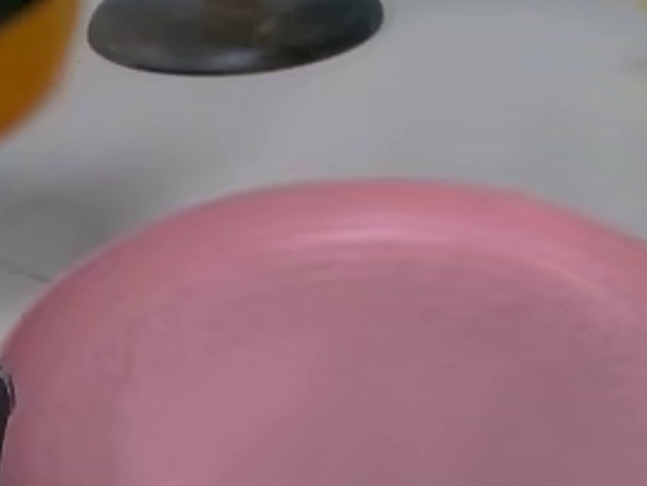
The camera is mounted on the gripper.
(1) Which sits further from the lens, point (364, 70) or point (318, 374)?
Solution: point (364, 70)
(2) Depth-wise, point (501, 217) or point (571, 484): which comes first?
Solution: point (571, 484)
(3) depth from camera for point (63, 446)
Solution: 24.1 cm
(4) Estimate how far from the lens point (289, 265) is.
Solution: 32.3 cm
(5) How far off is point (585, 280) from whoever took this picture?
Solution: 31.0 cm
